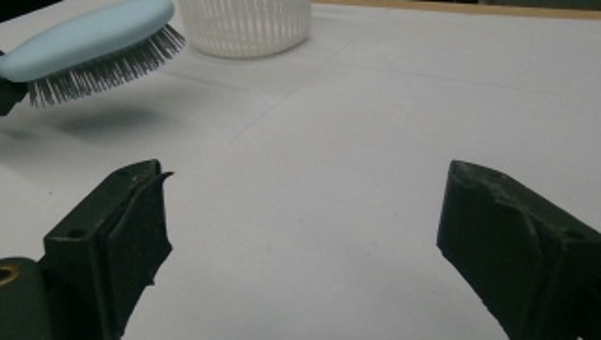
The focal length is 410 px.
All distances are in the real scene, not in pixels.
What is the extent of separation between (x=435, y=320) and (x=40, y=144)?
0.271 meters

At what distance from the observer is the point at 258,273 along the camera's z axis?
0.569ft

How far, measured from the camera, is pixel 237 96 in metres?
0.308

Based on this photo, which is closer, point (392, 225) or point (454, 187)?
point (454, 187)

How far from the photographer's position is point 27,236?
0.653 ft

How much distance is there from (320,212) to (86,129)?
0.191 m

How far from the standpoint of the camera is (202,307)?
0.161m

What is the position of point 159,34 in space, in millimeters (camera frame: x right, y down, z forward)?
(-93, -89, 260)

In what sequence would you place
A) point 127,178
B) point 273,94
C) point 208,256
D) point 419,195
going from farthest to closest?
point 273,94
point 419,195
point 208,256
point 127,178

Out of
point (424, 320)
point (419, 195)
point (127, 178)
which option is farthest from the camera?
point (419, 195)

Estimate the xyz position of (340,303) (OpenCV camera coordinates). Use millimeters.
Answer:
(15, 53, 161)

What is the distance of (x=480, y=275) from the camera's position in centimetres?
8.9

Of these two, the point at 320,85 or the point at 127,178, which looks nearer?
the point at 127,178

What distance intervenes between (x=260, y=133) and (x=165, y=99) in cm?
9.8

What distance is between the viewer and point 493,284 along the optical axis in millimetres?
86

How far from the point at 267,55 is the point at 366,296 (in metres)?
0.259

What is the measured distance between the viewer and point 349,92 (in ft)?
0.984

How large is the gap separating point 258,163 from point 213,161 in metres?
0.028

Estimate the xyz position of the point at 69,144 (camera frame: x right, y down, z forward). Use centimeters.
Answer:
(-15.9, -1.7, 26.8)

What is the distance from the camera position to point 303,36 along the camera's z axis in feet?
1.236

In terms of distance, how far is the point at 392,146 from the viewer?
243 millimetres

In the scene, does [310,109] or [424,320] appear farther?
[310,109]

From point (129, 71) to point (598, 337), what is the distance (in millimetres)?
262
